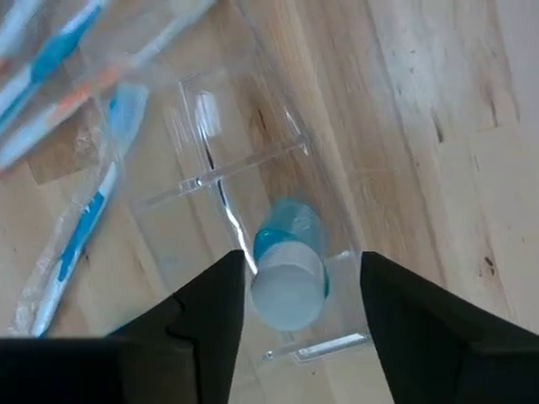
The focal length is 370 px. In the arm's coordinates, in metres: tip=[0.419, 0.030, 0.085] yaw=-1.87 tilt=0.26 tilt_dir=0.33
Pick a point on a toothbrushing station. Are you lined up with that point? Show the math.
Toothbrushing station: pixel (245, 213)
Going straight down, the gripper lands at: (303, 264)
Offset right in the picture ≈ -0.038 m
Offset up in the picture ≈ -0.002 m
Picture right, in the arm's axes = (cos(yaw), sin(yaw)) = (cos(-1.87), sin(-1.87)) = (-0.295, -0.956)
Picture up, in the arm's axes = (-sin(yaw), cos(yaw)) = (0.956, -0.295)
Move = offset right · picture right + offset up · picture up = -0.038 · (-0.295, -0.956) + (-0.002) · (0.956, -0.295) = (0.009, 0.037) m
Goal = tip + move = (0.419, 0.030) + (0.009, 0.037) = (0.428, 0.067) m
Length of the move = √(0.009² + 0.037²) = 0.038 m
Lined up (within 0.02 m)? 0.038 ≥ 0.02, so no
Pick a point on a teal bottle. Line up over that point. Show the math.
Teal bottle: pixel (289, 269)
Going straight down, the gripper lands at: (303, 264)
Offset right in the picture ≈ -0.004 m
Offset up in the picture ≈ 0.002 m
Picture right, in the arm's axes = (cos(yaw), sin(yaw)) = (cos(-1.87), sin(-1.87)) = (-0.295, -0.956)
Picture up, in the arm's axes = (-sin(yaw), cos(yaw)) = (0.956, -0.295)
Move = offset right · picture right + offset up · picture up = -0.004 · (-0.295, -0.956) + 0.002 · (0.956, -0.295) = (0.003, 0.003) m
Goal = tip + move = (0.419, 0.030) + (0.003, 0.003) = (0.422, 0.033) m
Length of the move = √(0.003² + 0.003²) = 0.004 m
Lined up before the move (within 0.02 m)? 0.004 < 0.02, so yes
